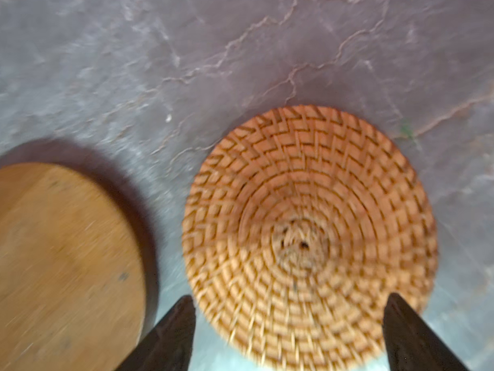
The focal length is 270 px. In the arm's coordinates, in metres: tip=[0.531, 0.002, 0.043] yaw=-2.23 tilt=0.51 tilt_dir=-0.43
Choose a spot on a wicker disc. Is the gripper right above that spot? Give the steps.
Wicker disc: pixel (306, 233)
Spot straight below the gripper: (294, 288)
Error right in the image ≈ 0.005 m
Error up in the image ≈ 0.023 m
Image right, in the arm's axes = (cos(yaw), sin(yaw)) = (cos(-2.23), sin(-2.23)) = (-0.612, -0.790)
Image up, in the arm's axes = (-sin(yaw), cos(yaw)) = (0.790, -0.612)
Move = error right · image right + error up · image up = 0.005 · (-0.612, -0.790) + 0.023 · (0.790, -0.612) = (0.015, -0.018) m
New position = tip + move = (0.531, 0.002) + (0.015, -0.018) = (0.546, -0.016) m
Distance to move = √(0.015² + (-0.018)²) = 0.023 m
Lined up (within 0.02 m)? 0.023 ≥ 0.02, so no
